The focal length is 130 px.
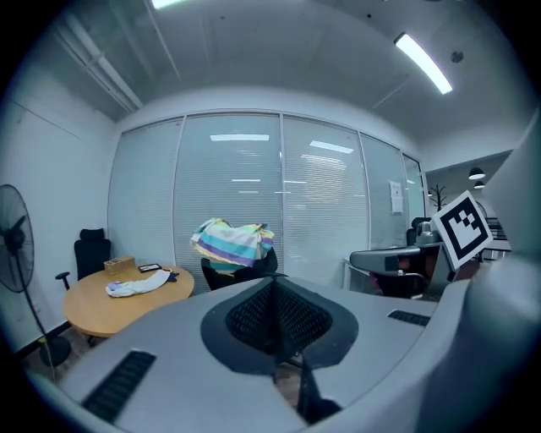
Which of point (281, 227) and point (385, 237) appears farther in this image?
point (385, 237)

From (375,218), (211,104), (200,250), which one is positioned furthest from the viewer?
(375,218)

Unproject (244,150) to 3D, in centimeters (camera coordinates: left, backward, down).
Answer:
(25.7, -116.7, -64.9)

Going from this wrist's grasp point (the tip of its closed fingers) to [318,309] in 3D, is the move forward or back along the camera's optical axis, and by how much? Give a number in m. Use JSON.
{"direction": "back", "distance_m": 0.048}

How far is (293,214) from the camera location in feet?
3.979

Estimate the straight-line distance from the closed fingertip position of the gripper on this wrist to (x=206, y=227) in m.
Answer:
0.495

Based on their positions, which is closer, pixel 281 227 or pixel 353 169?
pixel 281 227

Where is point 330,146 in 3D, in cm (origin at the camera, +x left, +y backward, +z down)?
(-70.3, -130.6, -80.8)

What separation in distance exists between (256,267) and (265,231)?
144mm

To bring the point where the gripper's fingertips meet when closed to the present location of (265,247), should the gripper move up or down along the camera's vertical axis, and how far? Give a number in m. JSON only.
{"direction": "down", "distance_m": 0.055}

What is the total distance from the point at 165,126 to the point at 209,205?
113.5 centimetres

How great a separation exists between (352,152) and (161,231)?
232.3cm

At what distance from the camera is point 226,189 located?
1137 millimetres

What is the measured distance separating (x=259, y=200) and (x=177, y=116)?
136.9 cm

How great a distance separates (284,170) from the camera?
121.1 cm

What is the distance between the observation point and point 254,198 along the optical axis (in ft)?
3.836

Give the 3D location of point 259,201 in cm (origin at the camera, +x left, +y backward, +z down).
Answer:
(10.0, -117.6, -13.0)

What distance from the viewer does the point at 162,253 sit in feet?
3.372

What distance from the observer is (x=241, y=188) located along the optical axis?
1155 mm

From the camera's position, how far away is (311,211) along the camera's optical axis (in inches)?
48.91

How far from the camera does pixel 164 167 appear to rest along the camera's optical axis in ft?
3.422

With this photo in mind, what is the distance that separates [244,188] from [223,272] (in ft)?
2.804

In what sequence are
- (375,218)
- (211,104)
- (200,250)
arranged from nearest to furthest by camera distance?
1. (200,250)
2. (211,104)
3. (375,218)

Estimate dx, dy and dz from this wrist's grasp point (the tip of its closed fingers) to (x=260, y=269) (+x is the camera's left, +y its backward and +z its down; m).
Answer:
(0.046, -0.352, 0.150)

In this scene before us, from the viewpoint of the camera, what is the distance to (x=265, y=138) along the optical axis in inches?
47.20

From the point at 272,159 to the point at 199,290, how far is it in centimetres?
150.1
